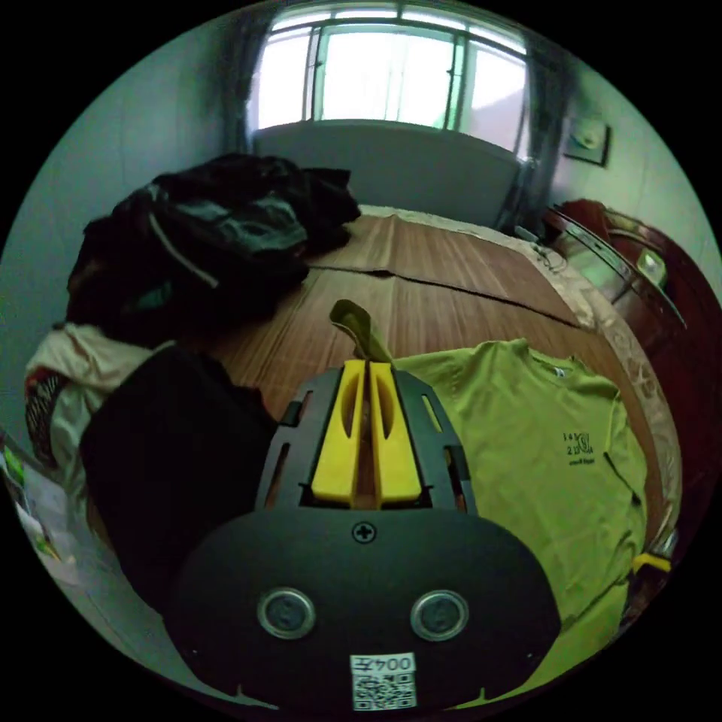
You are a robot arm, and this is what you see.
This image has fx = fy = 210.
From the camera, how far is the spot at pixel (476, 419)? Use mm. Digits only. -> 364
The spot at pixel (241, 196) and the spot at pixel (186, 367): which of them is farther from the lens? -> spot at pixel (241, 196)
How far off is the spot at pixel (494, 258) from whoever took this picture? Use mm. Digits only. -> 910
